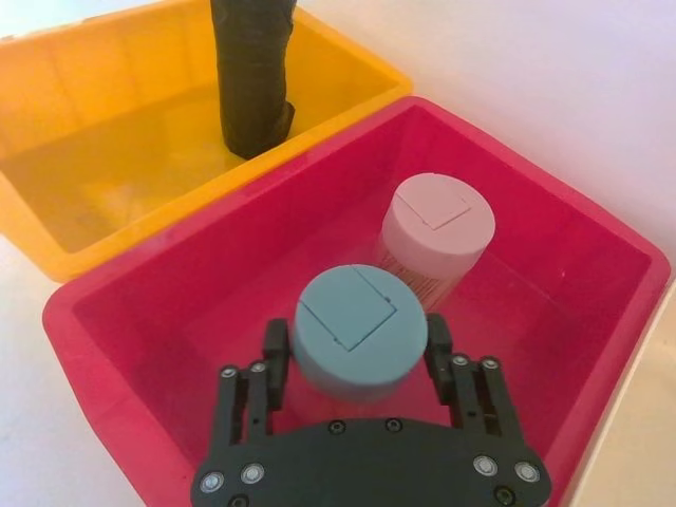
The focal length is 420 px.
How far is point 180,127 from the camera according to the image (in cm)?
31.7

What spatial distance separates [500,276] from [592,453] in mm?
140

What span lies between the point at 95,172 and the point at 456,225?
9.50 inches

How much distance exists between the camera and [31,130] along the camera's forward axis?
0.271m

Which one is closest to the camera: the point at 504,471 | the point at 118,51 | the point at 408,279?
the point at 504,471

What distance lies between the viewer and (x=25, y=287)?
226mm

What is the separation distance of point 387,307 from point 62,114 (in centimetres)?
26.7

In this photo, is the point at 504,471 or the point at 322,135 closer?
the point at 504,471

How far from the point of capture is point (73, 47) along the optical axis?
0.854 feet

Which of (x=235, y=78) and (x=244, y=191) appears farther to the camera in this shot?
(x=235, y=78)

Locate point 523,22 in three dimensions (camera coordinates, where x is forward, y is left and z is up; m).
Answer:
(0.234, -0.105, 0.131)

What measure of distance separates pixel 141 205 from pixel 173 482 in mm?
194

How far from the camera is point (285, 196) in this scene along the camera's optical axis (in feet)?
0.707

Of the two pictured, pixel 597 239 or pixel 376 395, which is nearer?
pixel 376 395

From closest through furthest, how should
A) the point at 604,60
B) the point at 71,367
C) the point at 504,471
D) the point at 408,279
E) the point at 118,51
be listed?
1. the point at 504,471
2. the point at 71,367
3. the point at 408,279
4. the point at 604,60
5. the point at 118,51

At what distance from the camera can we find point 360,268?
0.163 meters

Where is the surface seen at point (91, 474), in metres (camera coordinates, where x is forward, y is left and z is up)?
(0.183, 0.111, -0.099)

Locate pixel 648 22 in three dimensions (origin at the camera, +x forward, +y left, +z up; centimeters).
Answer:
(19.7, -14.7, 11.0)

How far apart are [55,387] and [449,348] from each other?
0.188 meters

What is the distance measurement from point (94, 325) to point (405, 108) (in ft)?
0.666

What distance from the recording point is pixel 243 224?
0.667ft

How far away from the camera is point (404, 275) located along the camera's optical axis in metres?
0.195

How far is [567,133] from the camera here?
9.88 inches
